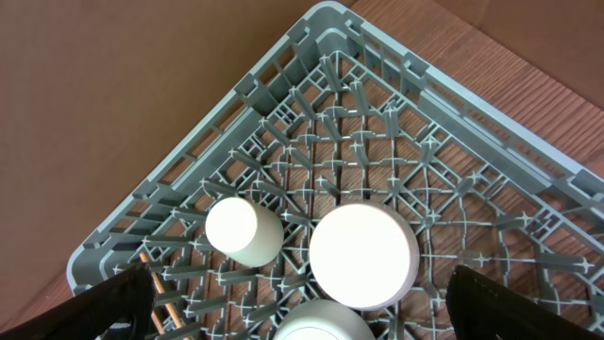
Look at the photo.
Guess how far pixel (x=553, y=45) is from the lens. around 326 mm
Give the 3D distance separating pixel (x=58, y=144) and the grey rack at (x=217, y=132). Write 'none' for anything that's not in the picture. around 182 mm
